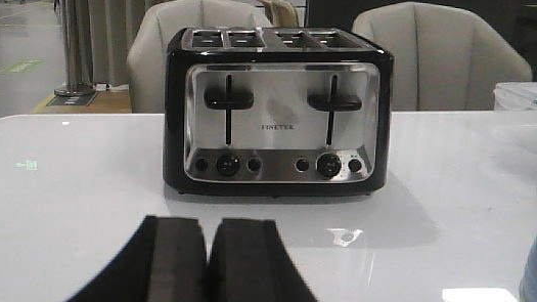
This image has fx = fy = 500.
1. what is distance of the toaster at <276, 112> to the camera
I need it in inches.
22.1 in
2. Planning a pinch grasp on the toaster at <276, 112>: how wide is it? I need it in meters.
0.252 m
